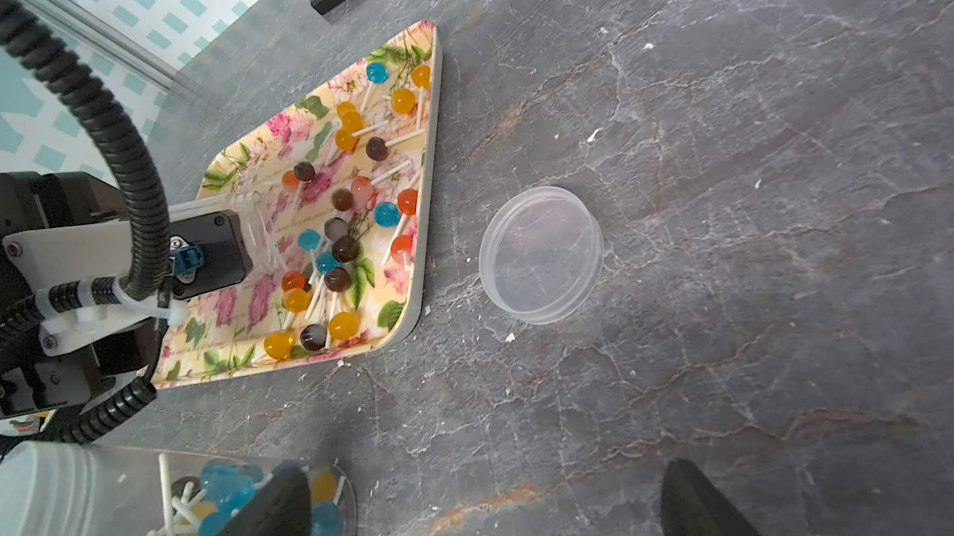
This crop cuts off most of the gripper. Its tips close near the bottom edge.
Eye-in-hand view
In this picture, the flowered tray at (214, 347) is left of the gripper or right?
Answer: Left.
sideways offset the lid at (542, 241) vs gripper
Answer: Right by 1.0 inches.
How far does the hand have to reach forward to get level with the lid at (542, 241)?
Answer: Approximately 4.6 inches.
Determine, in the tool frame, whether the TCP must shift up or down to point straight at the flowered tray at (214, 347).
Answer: Down.
